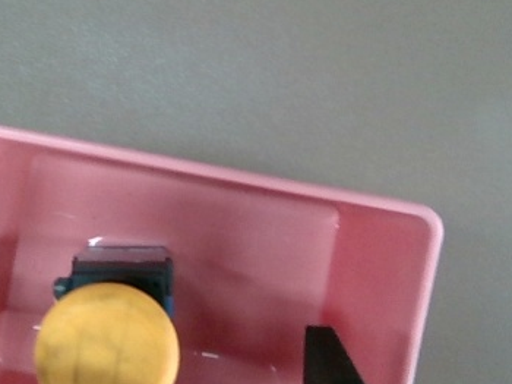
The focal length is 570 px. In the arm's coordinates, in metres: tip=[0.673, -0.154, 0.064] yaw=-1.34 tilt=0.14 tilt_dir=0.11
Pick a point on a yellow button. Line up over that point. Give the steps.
Yellow button: at (106, 355)
Spot straight below the gripper: (143, 339)
Offset right in the image ≈ -0.009 m
Offset up in the image ≈ 0.001 m
Image right, in the arm's axes = (cos(yaw), sin(yaw)) = (cos(-1.34), sin(-1.34)) = (0.229, -0.973)
Image up, in the arm's axes = (-sin(yaw), cos(yaw)) = (0.973, 0.229)
Move = offset right × image right + offset up × image up = -0.009 × (0.229, -0.973) + 0.001 × (0.973, 0.229) = (-0.001, 0.009) m
New position = tip + move = (0.673, -0.154) + (-0.001, 0.009) = (0.672, -0.145) m
Distance to move = √((-0.001)² + 0.009²) = 0.009 m
Lined up to begin with (within 0.02 m)? 0.009 < 0.02, so yes
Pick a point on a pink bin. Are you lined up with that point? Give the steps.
Pink bin: at (397, 279)
Spot straight below the gripper: (143, 339)
Offset right in the image ≈ 0.080 m
Offset up in the image ≈ 0.012 m
Image right, in the arm's axes = (cos(yaw), sin(yaw)) = (cos(-1.34), sin(-1.34)) = (0.229, -0.973)
Image up, in the arm's axes = (-sin(yaw), cos(yaw)) = (0.973, 0.229)
Move = offset right × image right + offset up × image up = 0.080 × (0.229, -0.973) + 0.012 × (0.973, 0.229) = (0.030, -0.075) m
New position = tip + move = (0.673, -0.154) + (0.030, -0.075) = (0.703, -0.229) m
Distance to move = √(0.030² + (-0.075)²) = 0.081 m
Lined up (within 0.02 m)? 0.081 ≥ 0.02, so no
